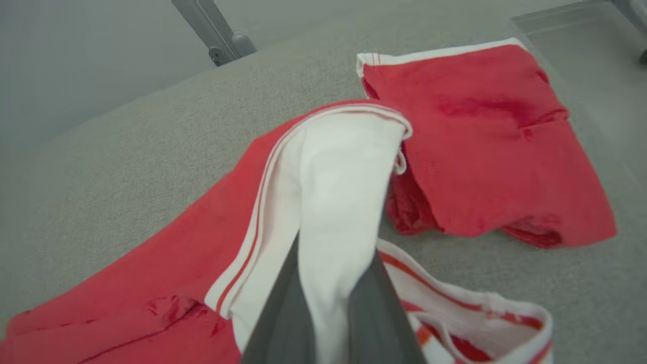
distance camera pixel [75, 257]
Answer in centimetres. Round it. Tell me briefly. Somewhere near 26 cm.
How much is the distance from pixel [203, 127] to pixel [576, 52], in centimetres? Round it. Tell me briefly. Just about 97 cm.
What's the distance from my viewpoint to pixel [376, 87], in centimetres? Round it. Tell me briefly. About 18 cm.
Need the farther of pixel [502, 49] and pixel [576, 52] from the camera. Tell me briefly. Pixel [576, 52], I'd say.
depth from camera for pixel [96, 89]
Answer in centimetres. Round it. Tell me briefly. Approximately 63 cm.
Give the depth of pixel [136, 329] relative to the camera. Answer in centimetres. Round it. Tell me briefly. Roughly 17 cm.
